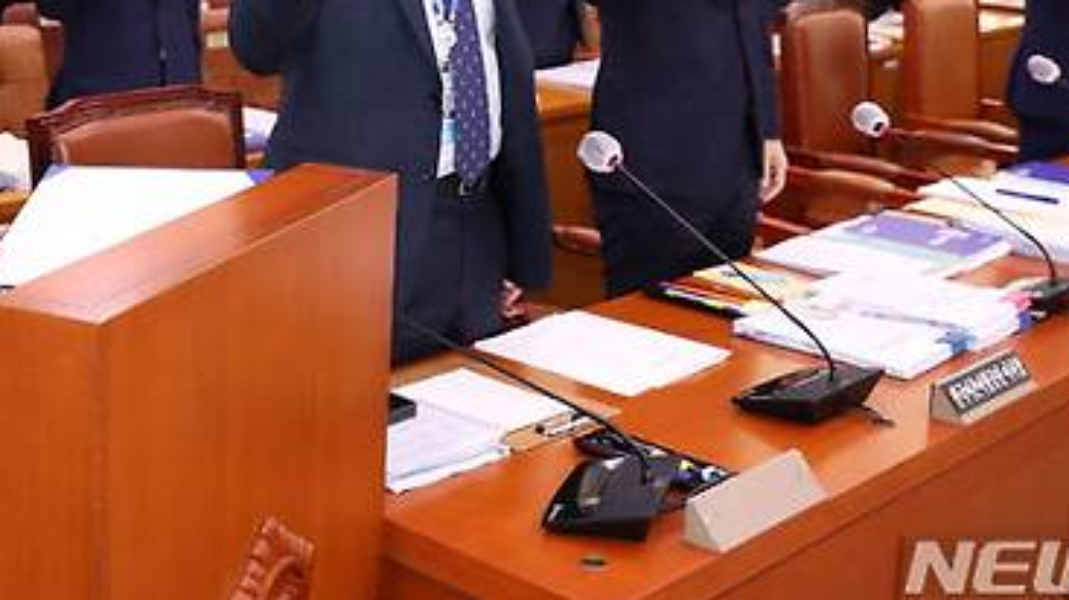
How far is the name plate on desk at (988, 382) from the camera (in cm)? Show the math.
Endpoints: (930, 413), (1028, 365)
Physical span ≈ 12.3 cm
Apparent span = √((1028 − 930)² + (413 − 365)²) = 109 px
Focal length ≈ 1610 px
Distance from the camera = focal length × physical span / apparent span = 1610 × 12.3 / 109 = 181.7 cm
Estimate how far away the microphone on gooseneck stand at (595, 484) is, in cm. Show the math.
Endpoints: (408, 323), (680, 470)
Physical span ≈ 28.8 cm
Apparent span = √((680 − 408)² + (470 − 323)²) = 309 px
Distance from the camera = focal length × physical span / apparent span = 1610 × 28.8 / 309 = 150.1 cm
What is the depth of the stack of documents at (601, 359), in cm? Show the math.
Endpoints: (475, 345), (730, 354)
Physical span ≈ 31.8 cm
Apparent span = √((730 − 475)² + (354 − 345)²) = 255 px
Distance from the camera = focal length × physical span / apparent span = 1610 × 31.8 / 255 = 200.8 cm
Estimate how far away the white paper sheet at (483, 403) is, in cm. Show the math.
Endpoints: (397, 389), (569, 411)
Physical span ≈ 19.5 cm
Apparent span = √((569 − 397)² + (411 − 389)²) = 173 px
Distance from the camera = focal length × physical span / apparent span = 1610 × 19.5 / 173 = 181.5 cm
